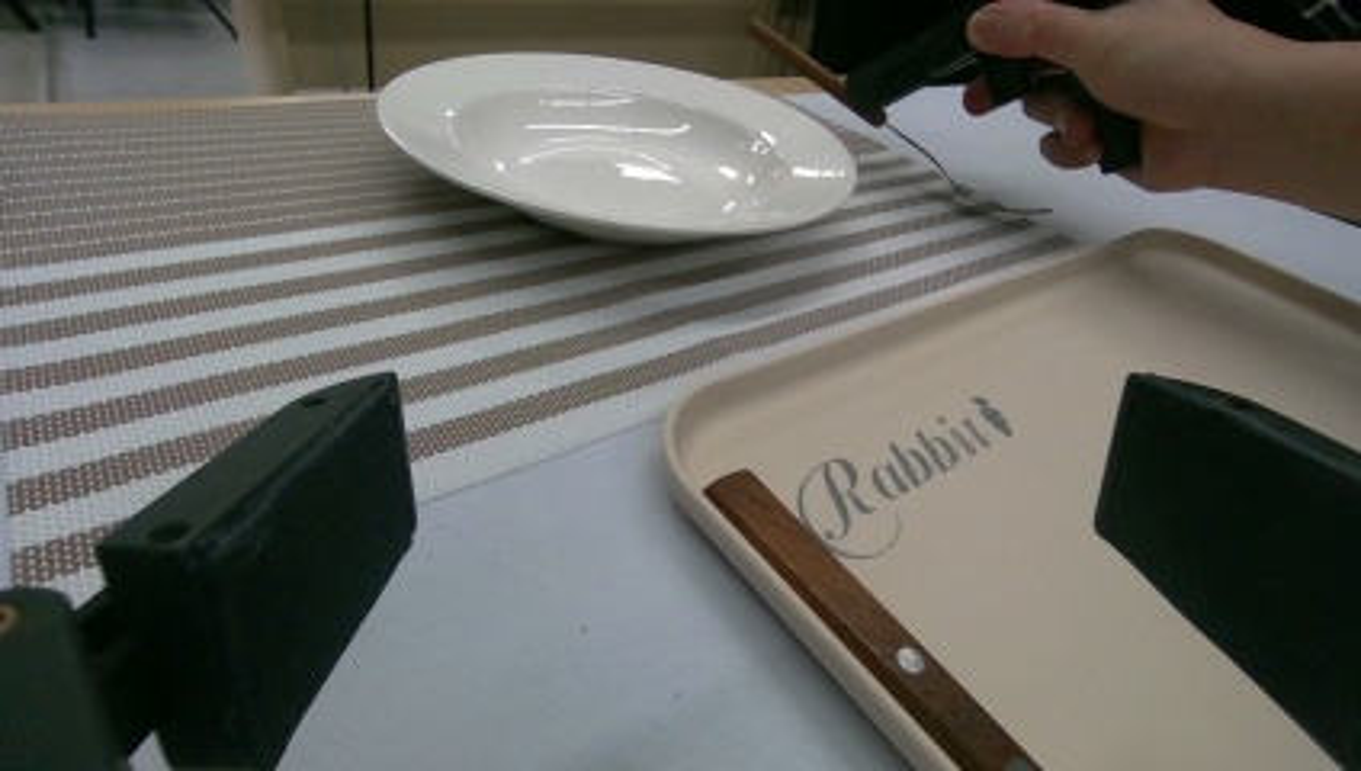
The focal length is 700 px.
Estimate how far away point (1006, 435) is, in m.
0.232
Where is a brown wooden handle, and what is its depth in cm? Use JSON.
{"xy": [893, 656], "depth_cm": 14.7}
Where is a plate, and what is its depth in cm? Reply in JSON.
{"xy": [643, 152], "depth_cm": 36.7}
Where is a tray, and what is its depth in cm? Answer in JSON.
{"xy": [970, 390], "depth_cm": 25.0}
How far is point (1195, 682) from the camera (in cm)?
16.9
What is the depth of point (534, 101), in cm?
35.9
